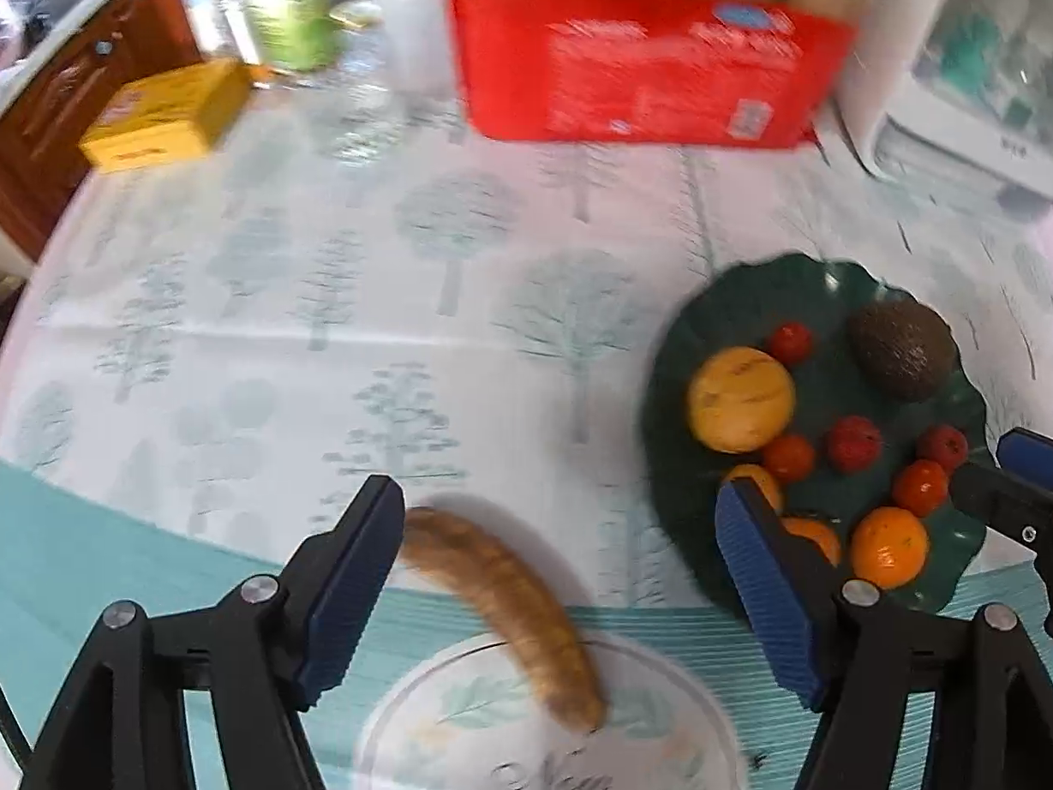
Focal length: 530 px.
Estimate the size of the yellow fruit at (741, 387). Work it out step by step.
Physical span ≈ 5.3 cm
Endpoints: (741, 347), (741, 452)
Apparent span = 452 - 347 = 105 px
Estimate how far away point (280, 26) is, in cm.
36.3
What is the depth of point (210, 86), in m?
0.376
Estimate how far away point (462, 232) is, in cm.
34.9
